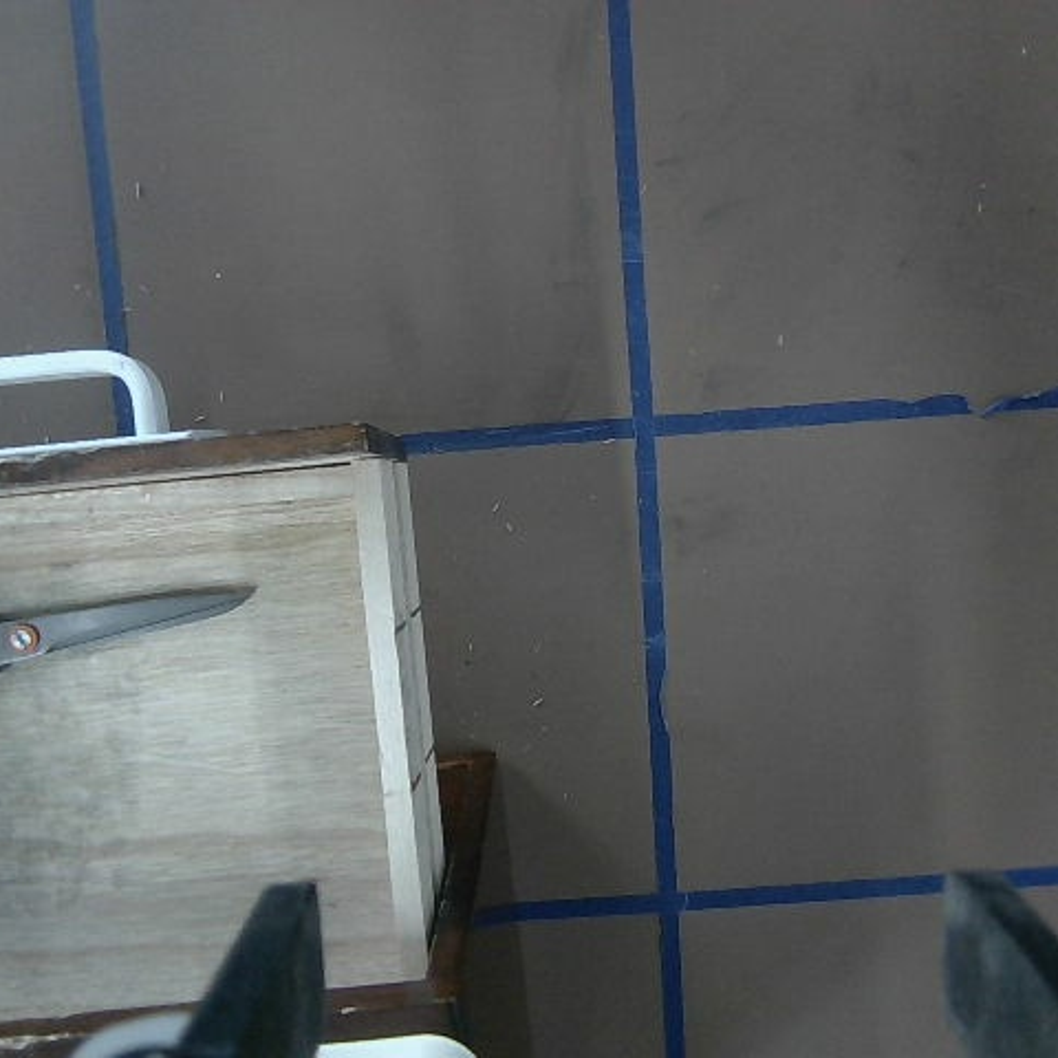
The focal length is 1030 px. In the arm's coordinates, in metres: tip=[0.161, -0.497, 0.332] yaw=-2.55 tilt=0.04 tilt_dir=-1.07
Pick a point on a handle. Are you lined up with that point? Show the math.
Handle: pixel (82, 362)
Spot straight below the gripper: (577, 607)
Gap right in the image ≈ -0.164 m
Gap up in the image ≈ 0.105 m
Image right, in the arm's axes = (cos(yaw), sin(yaw)) = (cos(-2.55), sin(-2.55)) = (-0.830, -0.558)
Image up, in the arm's axes = (-sin(yaw), cos(yaw)) = (0.558, -0.830)
Move = gap right × image right + gap up × image up = -0.164 × (-0.830, -0.558) + 0.105 × (0.558, -0.830) = (0.195, 0.004) m
New position = tip + move = (0.161, -0.497) + (0.195, 0.004) = (0.356, -0.493) m
Length of the move = √(0.195² + 0.004²) = 0.195 m
Lined up (within 0.02 m)? 0.195 ≥ 0.02, so no
